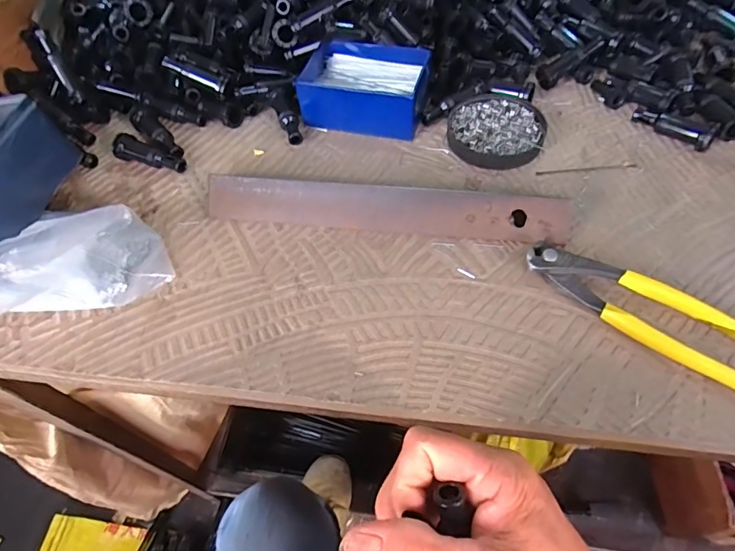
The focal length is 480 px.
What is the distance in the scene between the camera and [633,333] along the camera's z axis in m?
0.312

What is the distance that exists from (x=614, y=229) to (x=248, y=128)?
345mm

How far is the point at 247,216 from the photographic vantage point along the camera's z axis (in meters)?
0.398

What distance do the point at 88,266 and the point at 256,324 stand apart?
13.4cm

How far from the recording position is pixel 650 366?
0.994 ft

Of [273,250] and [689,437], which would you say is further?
[273,250]

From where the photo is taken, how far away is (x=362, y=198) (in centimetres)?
38.4

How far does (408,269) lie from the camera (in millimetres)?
359

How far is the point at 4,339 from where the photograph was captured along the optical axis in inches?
13.81

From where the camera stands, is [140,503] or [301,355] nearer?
[301,355]

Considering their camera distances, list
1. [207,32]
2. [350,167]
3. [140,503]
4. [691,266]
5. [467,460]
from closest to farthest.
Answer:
[467,460] → [691,266] → [350,167] → [207,32] → [140,503]

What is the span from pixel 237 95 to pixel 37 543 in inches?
40.98

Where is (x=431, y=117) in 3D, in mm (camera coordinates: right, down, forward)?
(61, -150, 455)

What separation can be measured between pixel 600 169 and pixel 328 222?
23.7cm

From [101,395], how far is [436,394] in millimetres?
478

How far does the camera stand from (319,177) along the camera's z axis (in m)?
0.429

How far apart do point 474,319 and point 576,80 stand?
296 mm

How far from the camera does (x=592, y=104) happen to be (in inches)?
18.01

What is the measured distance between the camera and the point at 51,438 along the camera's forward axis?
0.560 metres

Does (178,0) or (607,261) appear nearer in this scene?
(607,261)

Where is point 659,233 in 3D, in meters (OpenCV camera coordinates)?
(0.223, -0.032, 0.364)

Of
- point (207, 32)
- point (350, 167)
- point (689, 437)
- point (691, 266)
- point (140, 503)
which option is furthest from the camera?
point (140, 503)

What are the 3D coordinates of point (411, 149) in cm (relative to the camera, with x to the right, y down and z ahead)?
(4.0, -11.6, 43.9)
